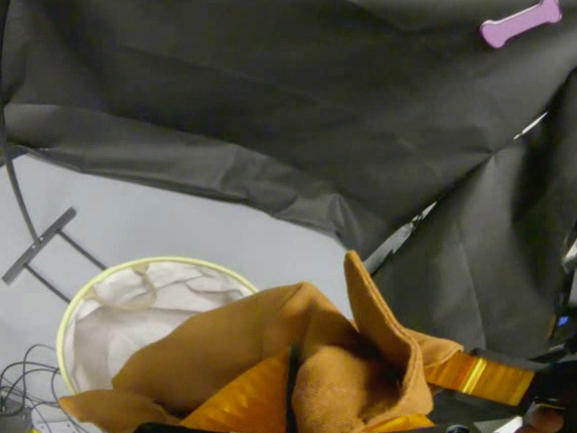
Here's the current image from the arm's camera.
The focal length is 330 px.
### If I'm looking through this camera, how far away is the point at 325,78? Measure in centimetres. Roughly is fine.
67cm

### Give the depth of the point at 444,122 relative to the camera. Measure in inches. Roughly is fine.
30in

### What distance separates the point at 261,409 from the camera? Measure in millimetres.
95mm

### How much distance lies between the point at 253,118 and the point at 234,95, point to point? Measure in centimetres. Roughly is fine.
10cm

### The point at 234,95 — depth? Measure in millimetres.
729mm

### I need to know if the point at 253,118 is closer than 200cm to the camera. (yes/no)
yes

